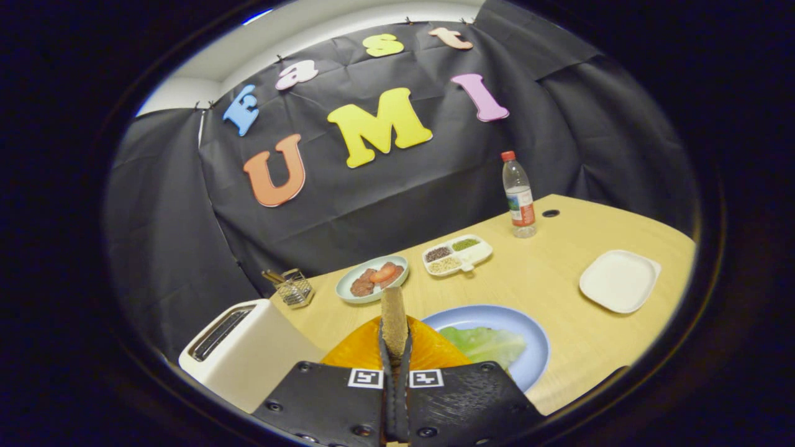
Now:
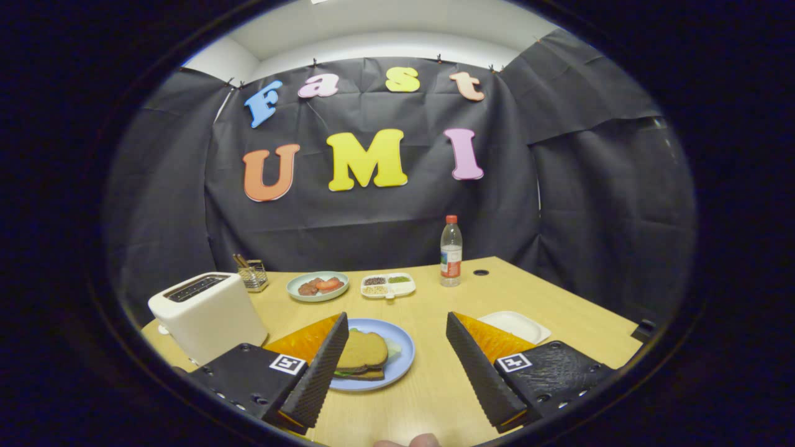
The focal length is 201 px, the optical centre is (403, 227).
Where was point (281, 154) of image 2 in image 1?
[283, 149]
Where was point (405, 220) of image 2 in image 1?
[446, 178]
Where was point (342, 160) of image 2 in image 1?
[352, 133]
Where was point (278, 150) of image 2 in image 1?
[278, 146]
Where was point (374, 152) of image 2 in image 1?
[385, 115]
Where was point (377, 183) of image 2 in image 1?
[400, 145]
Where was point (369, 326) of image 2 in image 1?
[468, 315]
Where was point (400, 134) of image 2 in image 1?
[405, 91]
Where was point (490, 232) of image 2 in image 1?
[535, 170]
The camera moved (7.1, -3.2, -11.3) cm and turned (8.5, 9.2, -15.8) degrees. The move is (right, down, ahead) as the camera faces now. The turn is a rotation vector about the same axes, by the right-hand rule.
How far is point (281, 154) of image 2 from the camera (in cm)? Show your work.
Same point in image 1: (283, 149)
Lens distortion: too large to triangulate
Estimated depth ≈ 78.3 cm
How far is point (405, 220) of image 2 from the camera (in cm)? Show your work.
Same point in image 1: (446, 178)
Lens distortion: too large to triangulate
Estimated depth ≈ 89.2 cm
